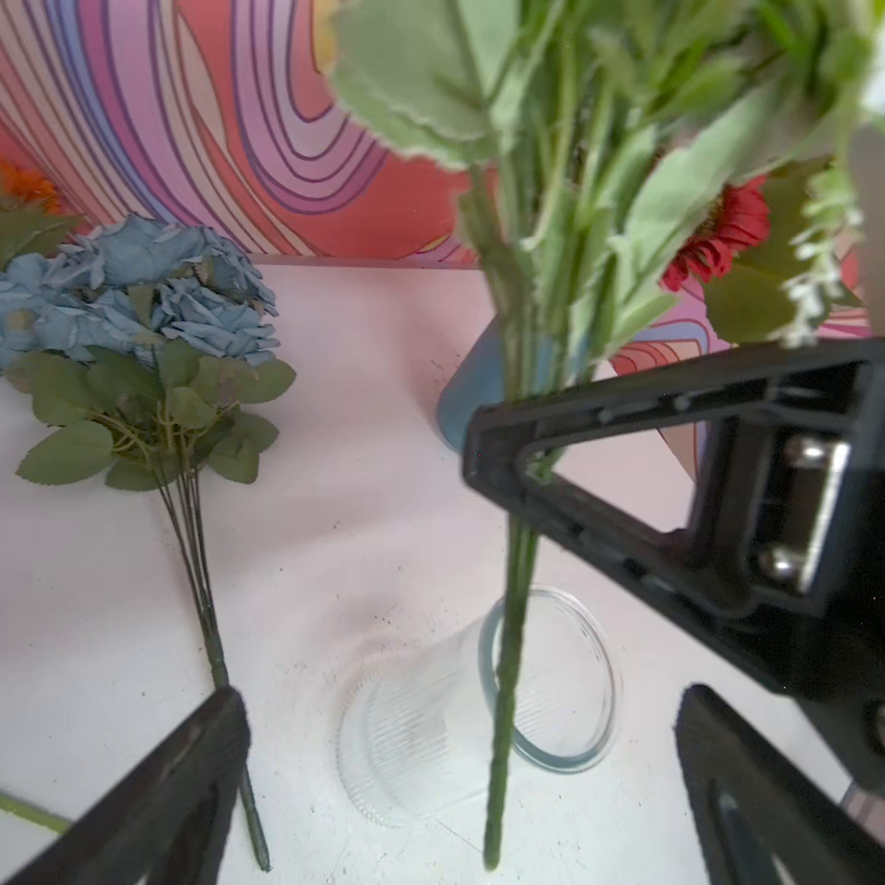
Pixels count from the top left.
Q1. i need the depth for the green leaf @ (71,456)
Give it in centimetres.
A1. I'd estimate 31.9 centimetres.

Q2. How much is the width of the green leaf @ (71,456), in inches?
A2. Around 1.4 inches across.

